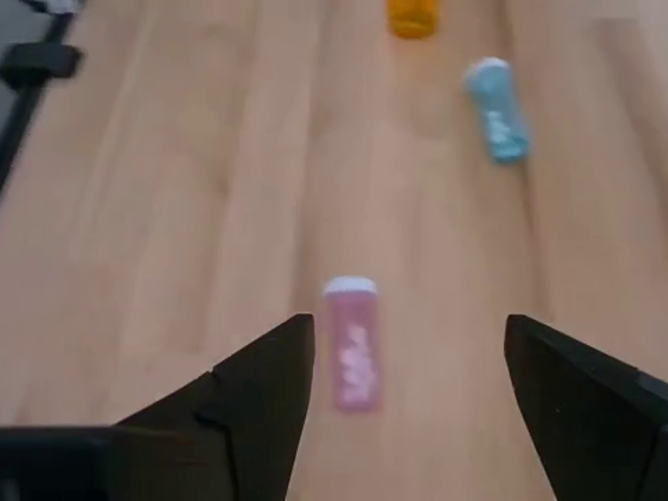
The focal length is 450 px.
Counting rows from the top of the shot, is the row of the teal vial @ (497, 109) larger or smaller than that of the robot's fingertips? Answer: smaller
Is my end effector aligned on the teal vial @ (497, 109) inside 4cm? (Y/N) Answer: N
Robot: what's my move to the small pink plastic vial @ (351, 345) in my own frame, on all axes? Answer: left 2.2cm; down 7.1cm; forward 10.5cm
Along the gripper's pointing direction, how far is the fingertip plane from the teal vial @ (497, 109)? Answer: 19.6cm
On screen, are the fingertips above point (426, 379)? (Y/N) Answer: Y
